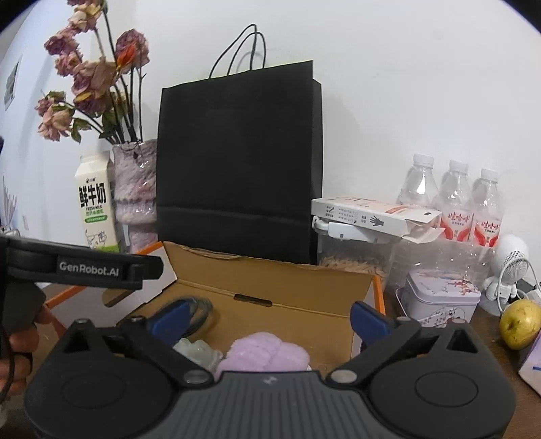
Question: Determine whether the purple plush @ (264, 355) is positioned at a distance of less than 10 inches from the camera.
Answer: Yes.

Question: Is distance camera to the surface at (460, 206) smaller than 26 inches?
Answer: Yes.

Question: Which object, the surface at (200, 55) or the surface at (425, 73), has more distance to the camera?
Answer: The surface at (200, 55) lies farther out.

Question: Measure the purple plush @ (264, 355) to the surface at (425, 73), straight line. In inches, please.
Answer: Straight line: 17.7 inches.

